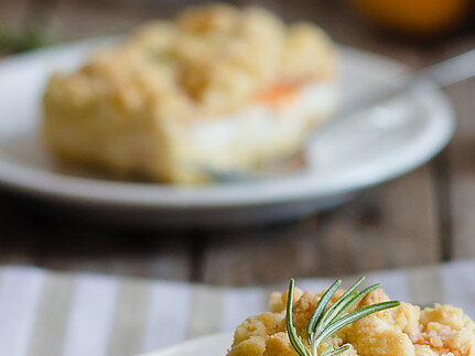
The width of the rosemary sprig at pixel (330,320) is 2.6 centimeters.
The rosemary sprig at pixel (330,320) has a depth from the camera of 52.0 centimeters.
